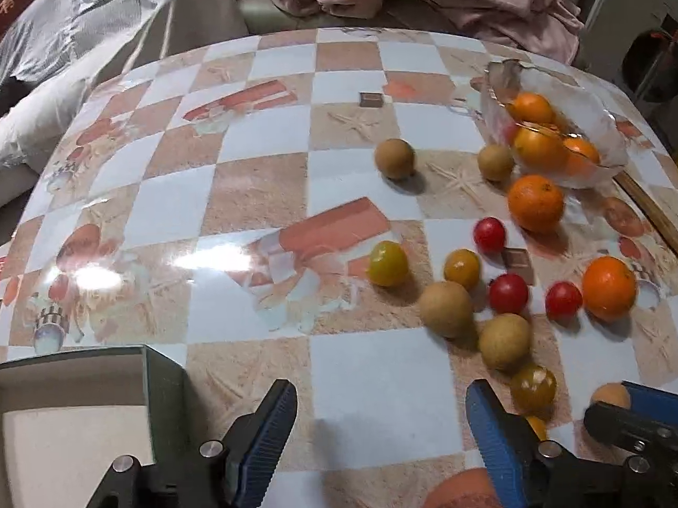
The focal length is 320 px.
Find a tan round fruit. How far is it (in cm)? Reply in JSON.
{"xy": [507, 334], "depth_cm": 13.8}
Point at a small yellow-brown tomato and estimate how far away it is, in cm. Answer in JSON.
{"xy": [461, 268], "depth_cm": 15.3}
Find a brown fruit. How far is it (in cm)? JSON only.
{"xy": [393, 154], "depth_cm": 17.7}
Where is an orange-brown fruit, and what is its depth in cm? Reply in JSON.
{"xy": [536, 202], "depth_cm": 16.6}
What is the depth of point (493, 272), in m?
0.175
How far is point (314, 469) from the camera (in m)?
0.128
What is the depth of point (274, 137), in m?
0.203
